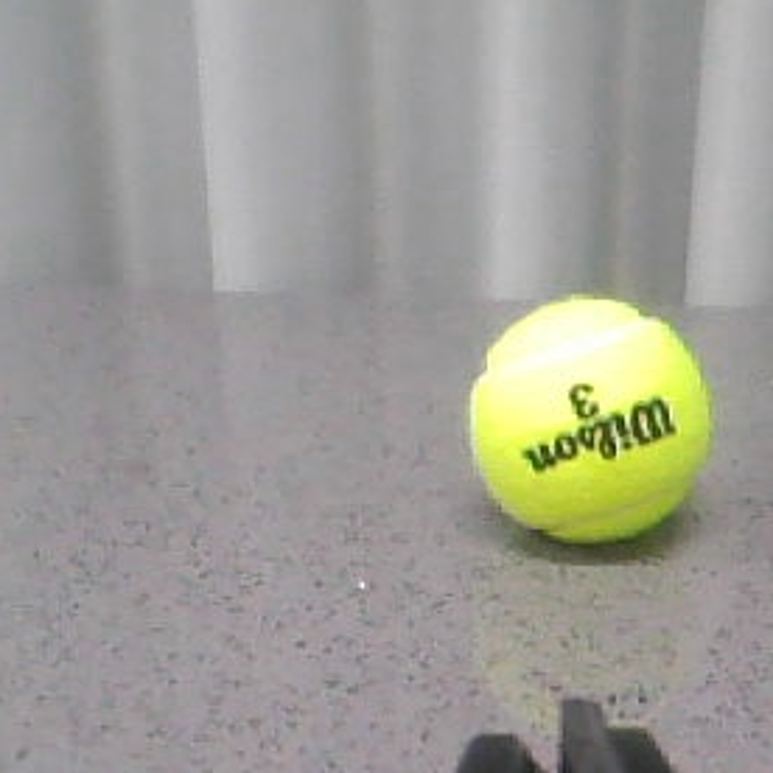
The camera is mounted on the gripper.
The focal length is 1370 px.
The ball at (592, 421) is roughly 7 centimetres across.
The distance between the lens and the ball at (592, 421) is 36 centimetres.
